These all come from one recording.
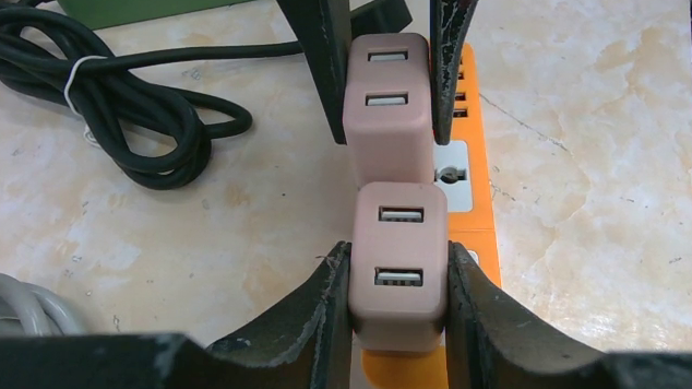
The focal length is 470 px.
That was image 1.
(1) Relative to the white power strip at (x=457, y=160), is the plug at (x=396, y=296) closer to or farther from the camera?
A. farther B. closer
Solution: B. closer
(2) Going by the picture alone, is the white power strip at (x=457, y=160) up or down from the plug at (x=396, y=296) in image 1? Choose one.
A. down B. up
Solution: B. up
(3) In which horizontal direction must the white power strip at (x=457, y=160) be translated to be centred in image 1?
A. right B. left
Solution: B. left
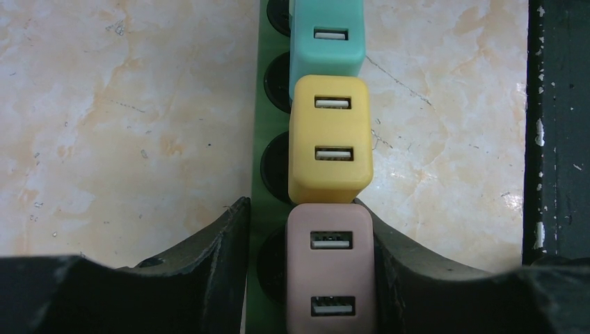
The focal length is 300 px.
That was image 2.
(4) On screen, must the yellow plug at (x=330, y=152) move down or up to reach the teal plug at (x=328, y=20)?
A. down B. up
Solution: B. up
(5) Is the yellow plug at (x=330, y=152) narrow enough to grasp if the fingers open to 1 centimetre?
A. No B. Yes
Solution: A. No
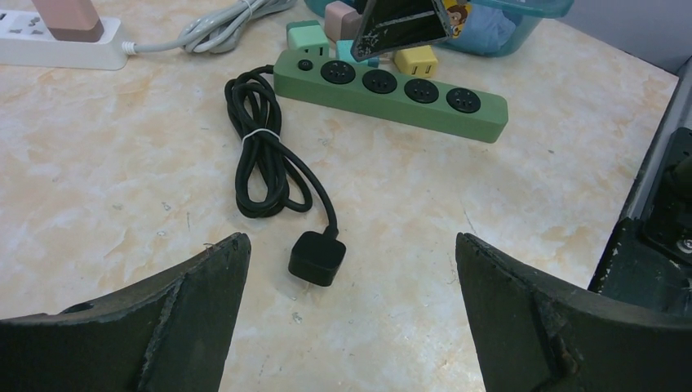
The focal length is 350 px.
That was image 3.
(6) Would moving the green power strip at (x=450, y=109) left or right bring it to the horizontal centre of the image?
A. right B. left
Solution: B. left
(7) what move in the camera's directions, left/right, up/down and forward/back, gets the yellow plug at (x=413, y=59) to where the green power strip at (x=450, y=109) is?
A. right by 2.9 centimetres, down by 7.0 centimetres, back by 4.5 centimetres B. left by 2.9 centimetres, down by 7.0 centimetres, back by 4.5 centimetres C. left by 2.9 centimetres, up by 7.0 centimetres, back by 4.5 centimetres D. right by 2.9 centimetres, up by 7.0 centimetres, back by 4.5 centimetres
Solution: A. right by 2.9 centimetres, down by 7.0 centimetres, back by 4.5 centimetres
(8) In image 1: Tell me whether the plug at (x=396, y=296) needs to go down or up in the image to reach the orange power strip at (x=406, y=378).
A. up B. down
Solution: B. down
